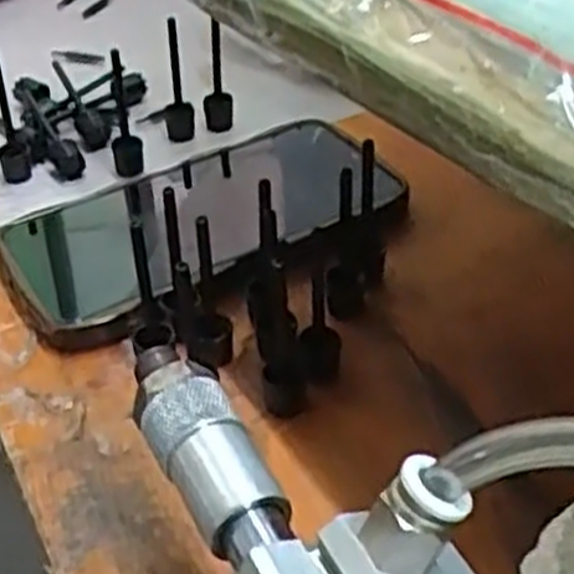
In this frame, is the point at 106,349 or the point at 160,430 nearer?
the point at 160,430

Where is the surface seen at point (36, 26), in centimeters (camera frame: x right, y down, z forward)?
(-15.6, -16.2, 59.0)

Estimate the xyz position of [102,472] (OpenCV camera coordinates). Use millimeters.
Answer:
(-61, 61, 324)

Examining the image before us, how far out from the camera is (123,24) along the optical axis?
0.611 m

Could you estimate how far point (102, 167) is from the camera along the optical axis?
0.473 meters

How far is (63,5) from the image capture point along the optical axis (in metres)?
0.602

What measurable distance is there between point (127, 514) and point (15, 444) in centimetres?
5.3

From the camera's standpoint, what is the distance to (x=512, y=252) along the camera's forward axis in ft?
1.344

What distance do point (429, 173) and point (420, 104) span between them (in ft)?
0.721

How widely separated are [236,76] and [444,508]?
348mm

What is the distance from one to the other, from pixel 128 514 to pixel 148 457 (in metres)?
0.024

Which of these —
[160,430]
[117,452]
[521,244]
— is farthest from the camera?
[521,244]

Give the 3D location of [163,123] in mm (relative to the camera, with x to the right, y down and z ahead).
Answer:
(-63, -83, 490)

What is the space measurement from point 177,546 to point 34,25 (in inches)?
15.45

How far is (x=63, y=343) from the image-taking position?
14.23 inches

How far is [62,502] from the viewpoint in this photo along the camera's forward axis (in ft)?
1.035

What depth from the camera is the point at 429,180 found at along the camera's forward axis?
443 mm

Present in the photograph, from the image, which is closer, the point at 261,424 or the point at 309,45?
the point at 309,45

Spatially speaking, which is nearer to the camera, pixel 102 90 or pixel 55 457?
pixel 55 457

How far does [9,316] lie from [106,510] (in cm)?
10.5

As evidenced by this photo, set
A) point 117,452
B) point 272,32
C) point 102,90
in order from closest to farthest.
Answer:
point 272,32 → point 117,452 → point 102,90

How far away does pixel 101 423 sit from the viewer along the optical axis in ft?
1.112

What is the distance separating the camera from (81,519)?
310 mm
